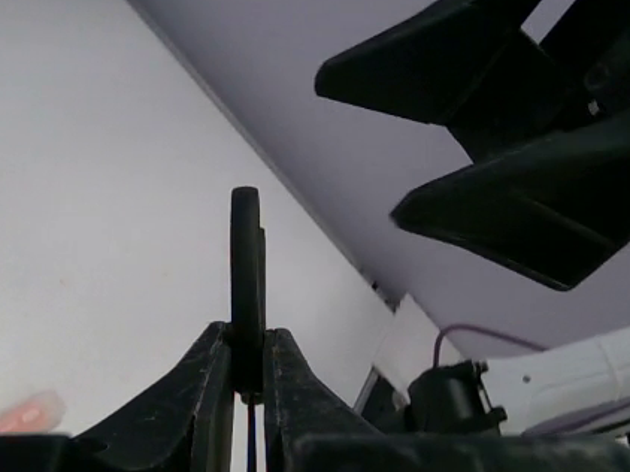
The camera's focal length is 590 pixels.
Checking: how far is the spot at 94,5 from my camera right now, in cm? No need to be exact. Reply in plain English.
The z-distance from the camera to the spot at 94,5 is 72 cm.
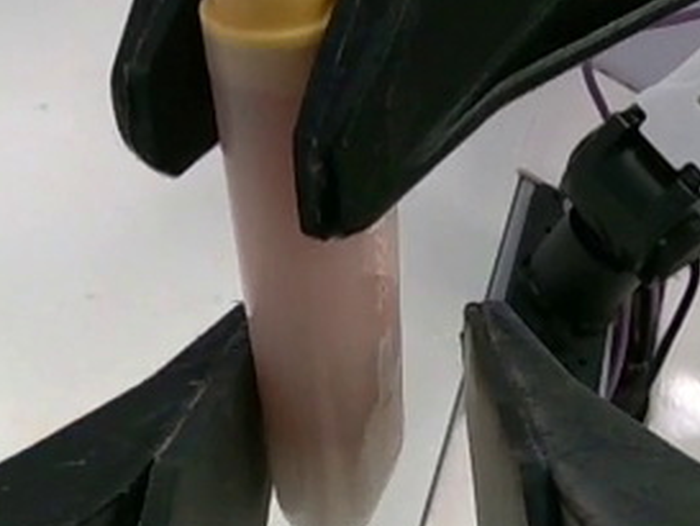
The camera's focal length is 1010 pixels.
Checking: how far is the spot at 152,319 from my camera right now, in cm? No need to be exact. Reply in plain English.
The z-distance from the camera to the spot at 152,319 is 52 cm.
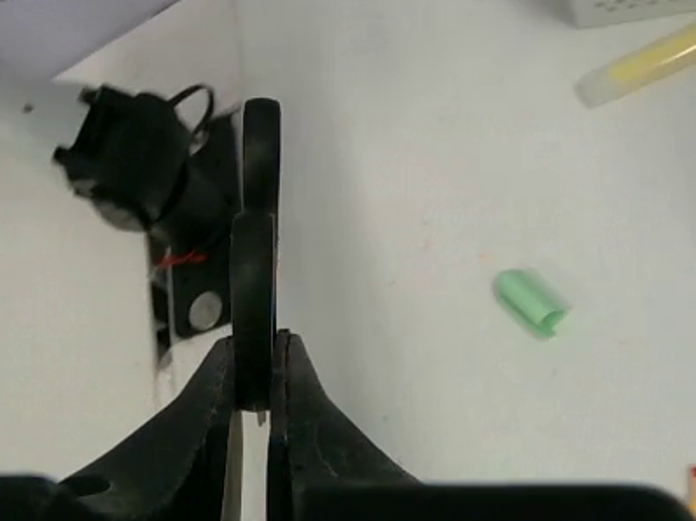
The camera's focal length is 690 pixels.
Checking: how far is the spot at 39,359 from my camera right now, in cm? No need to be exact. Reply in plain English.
The z-distance from the camera to the spot at 39,359 is 60 cm.
